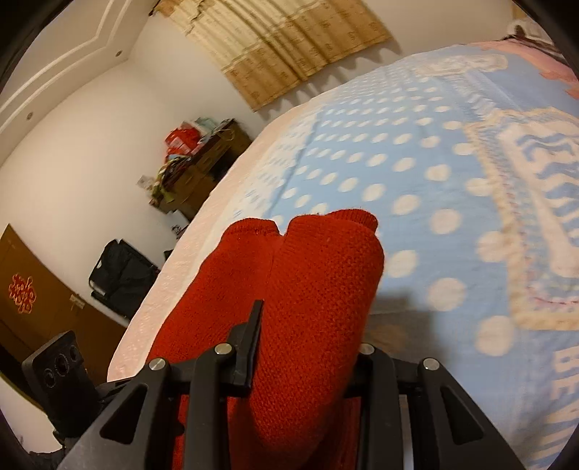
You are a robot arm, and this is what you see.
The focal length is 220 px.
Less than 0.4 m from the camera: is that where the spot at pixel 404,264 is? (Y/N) Y
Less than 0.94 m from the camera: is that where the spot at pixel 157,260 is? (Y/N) N
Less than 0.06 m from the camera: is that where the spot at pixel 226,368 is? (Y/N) N
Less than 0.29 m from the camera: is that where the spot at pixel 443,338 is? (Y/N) Y
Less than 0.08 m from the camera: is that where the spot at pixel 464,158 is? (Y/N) N
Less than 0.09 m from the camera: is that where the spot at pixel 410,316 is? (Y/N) N
